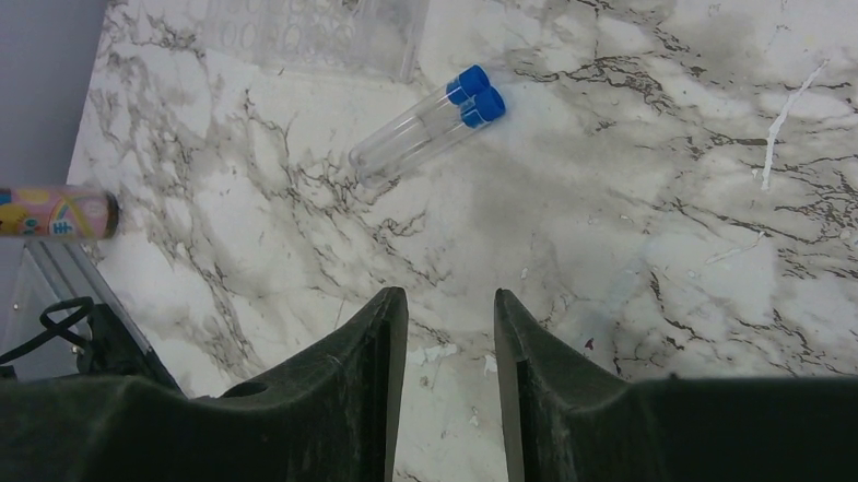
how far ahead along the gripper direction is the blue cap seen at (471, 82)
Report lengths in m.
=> 0.100 metres
